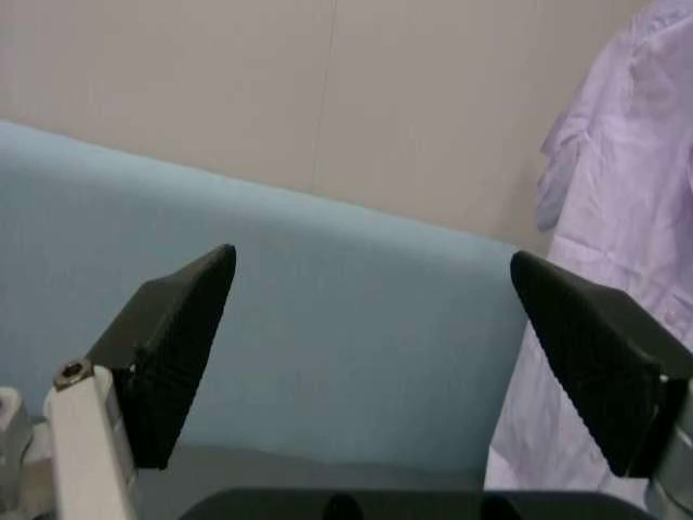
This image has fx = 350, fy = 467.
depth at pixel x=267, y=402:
70.7 centimetres
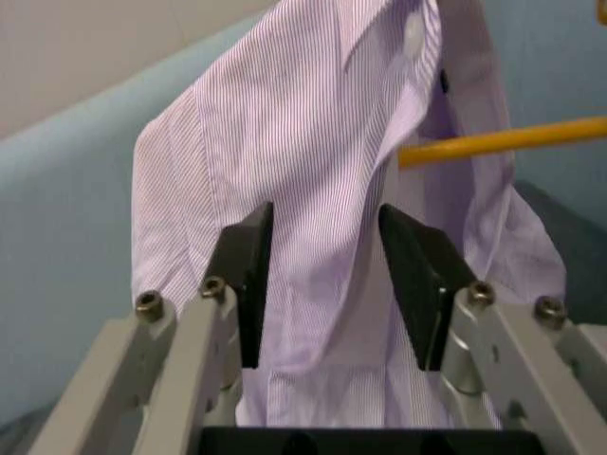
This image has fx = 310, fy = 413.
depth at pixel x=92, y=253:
56.5 centimetres
